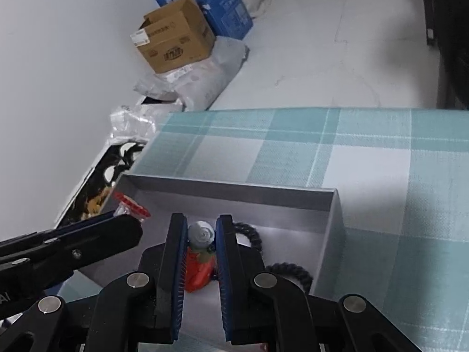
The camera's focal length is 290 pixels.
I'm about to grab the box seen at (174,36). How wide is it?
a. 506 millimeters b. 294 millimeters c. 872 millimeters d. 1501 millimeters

b

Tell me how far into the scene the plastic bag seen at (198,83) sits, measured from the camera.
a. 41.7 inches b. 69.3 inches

a

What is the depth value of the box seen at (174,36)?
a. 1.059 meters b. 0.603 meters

a

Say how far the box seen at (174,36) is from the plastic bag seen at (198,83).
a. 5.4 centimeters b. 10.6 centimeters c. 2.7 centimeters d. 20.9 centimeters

d

